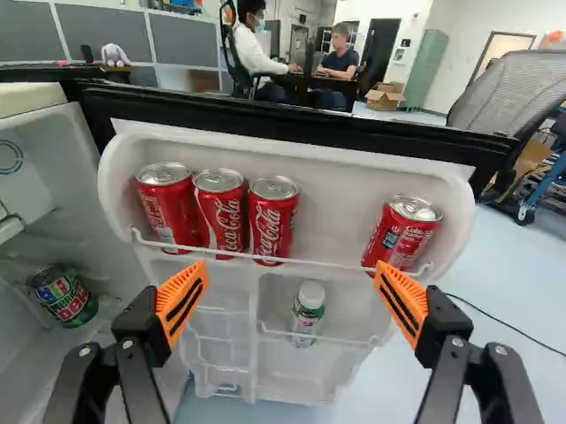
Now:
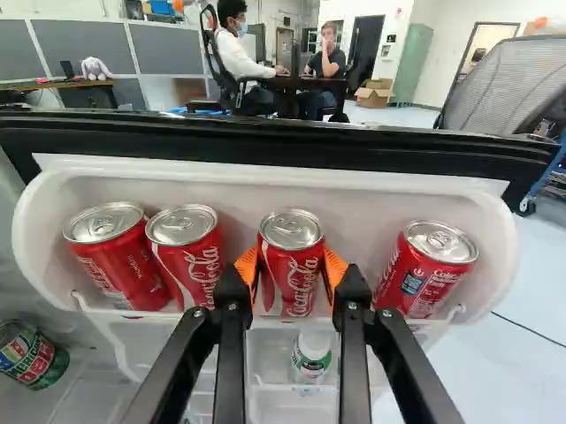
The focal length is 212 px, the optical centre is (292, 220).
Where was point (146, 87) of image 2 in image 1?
[161, 76]
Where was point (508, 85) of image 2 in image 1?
[509, 95]
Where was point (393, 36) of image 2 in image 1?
[408, 41]
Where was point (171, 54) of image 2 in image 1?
[187, 45]
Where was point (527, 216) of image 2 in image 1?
[525, 226]
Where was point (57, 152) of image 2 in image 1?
[129, 118]
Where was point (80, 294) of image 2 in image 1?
[136, 229]
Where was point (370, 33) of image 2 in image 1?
[385, 35]
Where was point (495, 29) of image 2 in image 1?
[511, 40]
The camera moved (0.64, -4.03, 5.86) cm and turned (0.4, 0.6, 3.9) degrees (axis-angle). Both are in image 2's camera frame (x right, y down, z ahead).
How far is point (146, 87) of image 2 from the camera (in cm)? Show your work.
In image 1: (161, 76)
Lens distortion: small
Corrected for the turn = (161, 76) rotated by (-0.4, -0.6, -3.9) degrees = (149, 87)
Parallax in x = 149 - 146 = 3 px, too small to triangulate
Depth ≈ 268.5 cm
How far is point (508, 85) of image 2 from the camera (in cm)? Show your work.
In image 1: (509, 95)
Lens distortion: too large to triangulate
Depth ≈ 80.9 cm
